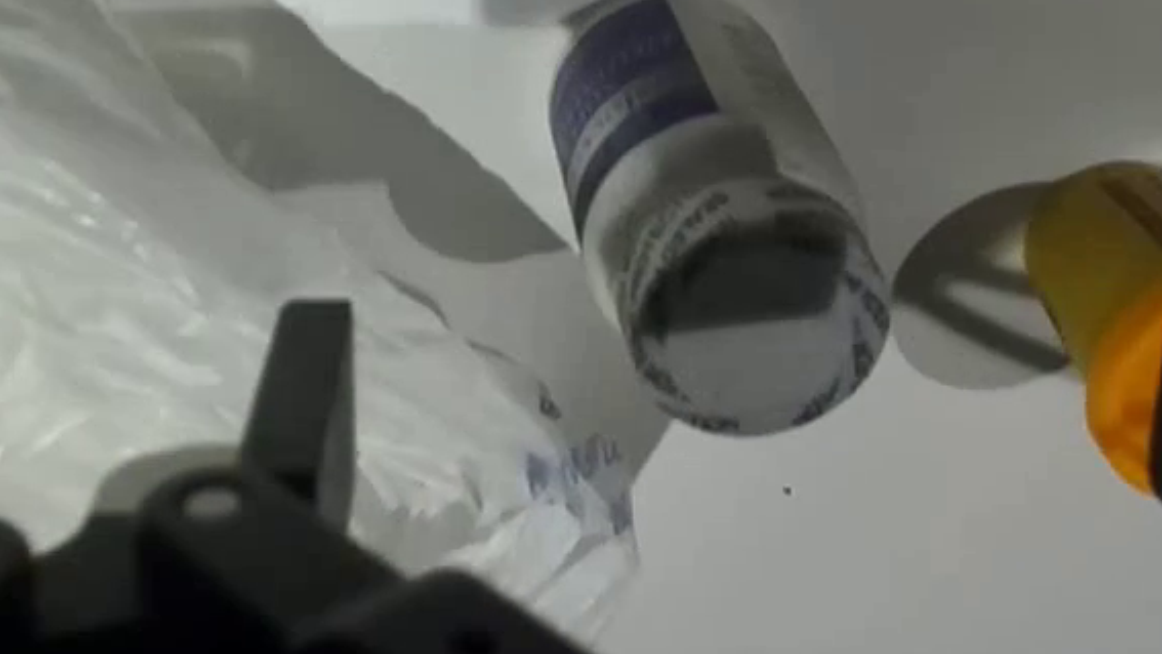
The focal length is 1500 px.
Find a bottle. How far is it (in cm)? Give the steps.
Pixel: (730, 265)
Edges: (580, 251), (841, 165)
Size in the image = √((841 − 580)² + (251 − 165)²) = 275 px
Physical size ≈ 4.4 cm
Depth = focal length × physical size / size in the image = 1500 × 4.4 / 275 = 24.0 cm
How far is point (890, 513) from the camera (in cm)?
36.0
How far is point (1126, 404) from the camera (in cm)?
26.8
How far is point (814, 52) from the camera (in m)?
0.30
